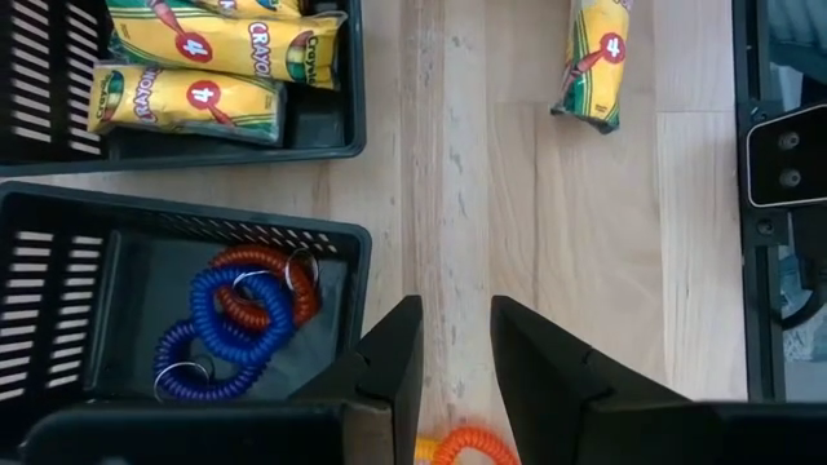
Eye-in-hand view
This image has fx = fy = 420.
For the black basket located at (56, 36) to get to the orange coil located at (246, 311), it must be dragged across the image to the right.
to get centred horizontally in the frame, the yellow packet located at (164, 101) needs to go right.
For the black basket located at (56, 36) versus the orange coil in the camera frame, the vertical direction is up.
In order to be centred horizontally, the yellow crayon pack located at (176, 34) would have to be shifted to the right.
